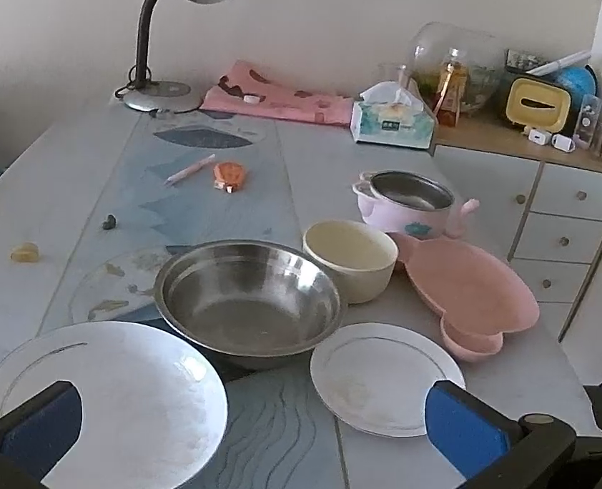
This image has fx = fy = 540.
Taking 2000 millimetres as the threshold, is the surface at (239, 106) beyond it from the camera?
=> no
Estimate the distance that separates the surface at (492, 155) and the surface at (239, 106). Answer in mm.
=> 584 millimetres
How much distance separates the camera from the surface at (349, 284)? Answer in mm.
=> 586 millimetres
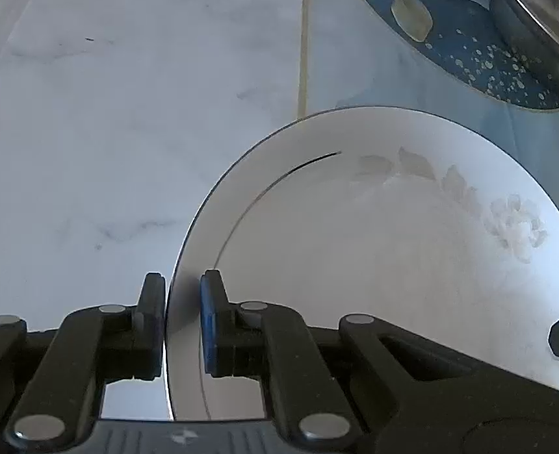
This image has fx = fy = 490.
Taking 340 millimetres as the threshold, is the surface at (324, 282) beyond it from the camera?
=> no
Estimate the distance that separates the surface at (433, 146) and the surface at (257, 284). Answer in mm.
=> 101 millimetres
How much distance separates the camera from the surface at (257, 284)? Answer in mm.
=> 178 millimetres
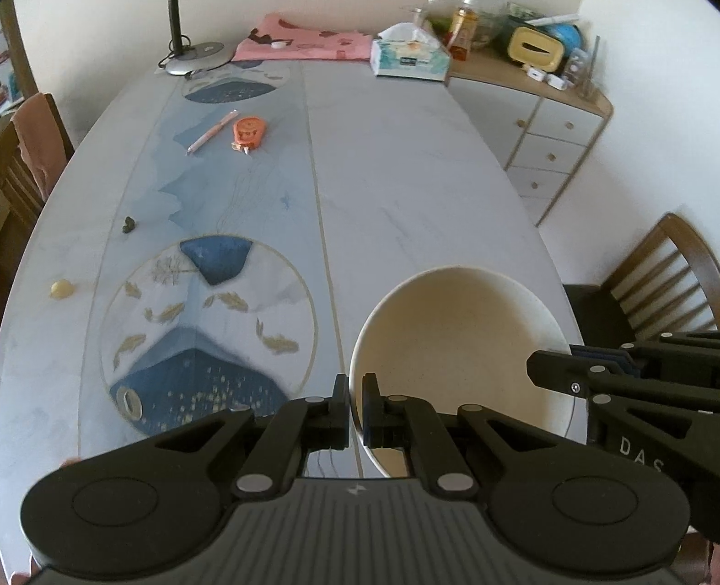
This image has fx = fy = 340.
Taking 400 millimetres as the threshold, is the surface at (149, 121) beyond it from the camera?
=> yes
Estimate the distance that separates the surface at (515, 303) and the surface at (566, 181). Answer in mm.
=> 1189 millimetres
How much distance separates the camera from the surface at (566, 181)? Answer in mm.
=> 1047 millimetres
